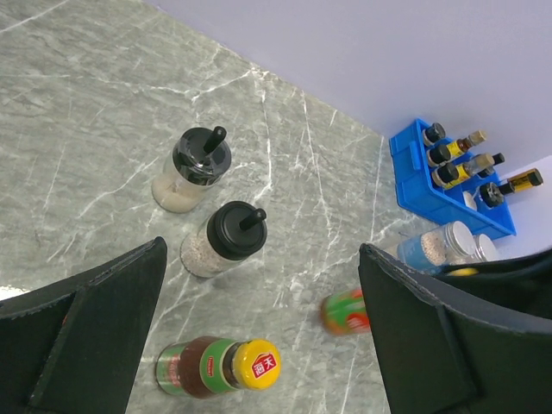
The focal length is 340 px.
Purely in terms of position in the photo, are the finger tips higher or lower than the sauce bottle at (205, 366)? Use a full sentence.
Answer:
The finger tips are higher in the photo.
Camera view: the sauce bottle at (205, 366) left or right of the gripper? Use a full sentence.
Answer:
To center on the sauce bottle at (205, 366), the arm must translate left.
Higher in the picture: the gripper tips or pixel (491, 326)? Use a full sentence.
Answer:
The gripper tips are higher in the picture.
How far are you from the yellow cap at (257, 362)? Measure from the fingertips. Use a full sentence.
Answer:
From the fingertips, the distance to the yellow cap at (257, 362) comes to 0.117 m.
